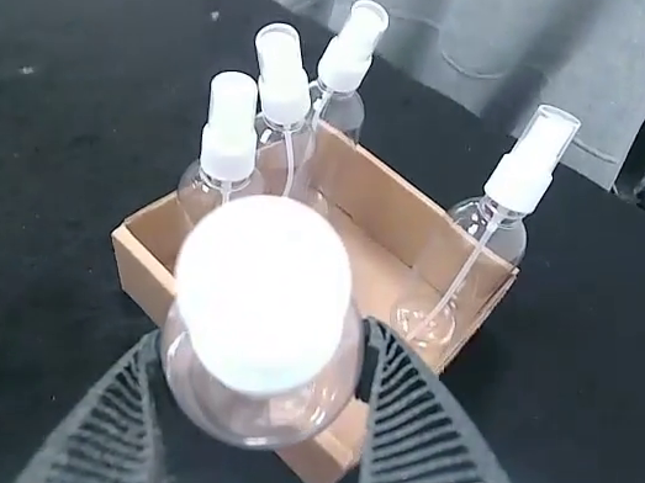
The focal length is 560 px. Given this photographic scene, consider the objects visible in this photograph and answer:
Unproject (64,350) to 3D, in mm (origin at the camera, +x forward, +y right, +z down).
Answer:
(265, -124, 53)

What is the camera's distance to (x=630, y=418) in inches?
12.28

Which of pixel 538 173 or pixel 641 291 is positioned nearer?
pixel 538 173

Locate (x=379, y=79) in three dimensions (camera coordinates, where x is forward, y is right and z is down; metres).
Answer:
(0.429, 0.043, -0.123)

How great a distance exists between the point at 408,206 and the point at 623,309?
15.4 centimetres

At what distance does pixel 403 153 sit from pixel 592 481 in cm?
22.4

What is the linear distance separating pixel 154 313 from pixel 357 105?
147mm

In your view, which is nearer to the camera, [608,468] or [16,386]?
[16,386]

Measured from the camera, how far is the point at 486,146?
1.356 feet

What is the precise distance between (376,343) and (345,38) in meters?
0.176

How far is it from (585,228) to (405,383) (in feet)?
1.070

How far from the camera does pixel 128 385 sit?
104 mm

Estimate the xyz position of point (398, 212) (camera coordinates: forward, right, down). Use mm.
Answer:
(322, 44, -17)

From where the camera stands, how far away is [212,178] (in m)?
0.229

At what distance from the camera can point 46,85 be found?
0.350m

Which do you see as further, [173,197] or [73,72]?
[73,72]

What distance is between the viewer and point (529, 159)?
0.232m

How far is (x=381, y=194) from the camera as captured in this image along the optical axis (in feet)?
1.058

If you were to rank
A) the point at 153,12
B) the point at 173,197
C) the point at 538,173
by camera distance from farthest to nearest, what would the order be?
the point at 153,12 → the point at 173,197 → the point at 538,173

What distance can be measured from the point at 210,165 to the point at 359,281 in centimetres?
13.5

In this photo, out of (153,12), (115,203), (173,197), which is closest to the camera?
(173,197)

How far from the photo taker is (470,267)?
0.273m

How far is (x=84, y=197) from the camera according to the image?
1.022 feet
